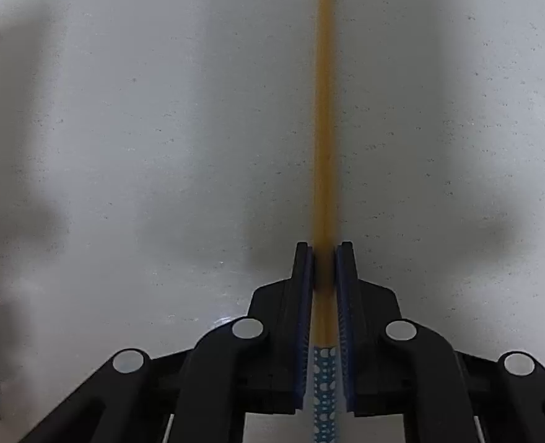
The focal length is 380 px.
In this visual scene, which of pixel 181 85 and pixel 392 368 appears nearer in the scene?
pixel 392 368

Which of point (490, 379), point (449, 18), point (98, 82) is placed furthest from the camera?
point (98, 82)

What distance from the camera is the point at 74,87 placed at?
0.479 ft

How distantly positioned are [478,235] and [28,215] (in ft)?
0.627

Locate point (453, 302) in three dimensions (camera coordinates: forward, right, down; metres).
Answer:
(0.127, 0.065, 0.032)

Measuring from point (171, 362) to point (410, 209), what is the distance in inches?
3.63

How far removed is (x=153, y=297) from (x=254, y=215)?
53 millimetres

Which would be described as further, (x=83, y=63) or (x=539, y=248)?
(x=83, y=63)

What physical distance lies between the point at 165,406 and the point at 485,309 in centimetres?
11.4

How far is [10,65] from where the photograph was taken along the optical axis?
153 millimetres

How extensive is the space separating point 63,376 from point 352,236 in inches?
5.97

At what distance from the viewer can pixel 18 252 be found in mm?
156

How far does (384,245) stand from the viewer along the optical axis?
0.425 ft

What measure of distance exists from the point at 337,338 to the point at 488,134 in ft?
0.304

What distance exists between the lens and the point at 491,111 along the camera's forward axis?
12.0cm

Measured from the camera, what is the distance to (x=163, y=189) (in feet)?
0.463

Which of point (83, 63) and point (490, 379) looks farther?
point (83, 63)

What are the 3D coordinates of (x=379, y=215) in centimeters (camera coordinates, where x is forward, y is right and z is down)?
(12.9, 3.7, -0.2)

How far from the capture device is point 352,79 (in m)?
0.128

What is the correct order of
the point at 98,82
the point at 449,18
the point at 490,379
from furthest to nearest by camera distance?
the point at 98,82, the point at 449,18, the point at 490,379

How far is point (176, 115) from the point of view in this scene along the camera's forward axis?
139mm

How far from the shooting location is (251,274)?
0.451ft

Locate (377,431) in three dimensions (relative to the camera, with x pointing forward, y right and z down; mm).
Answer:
(134, 38, 87)
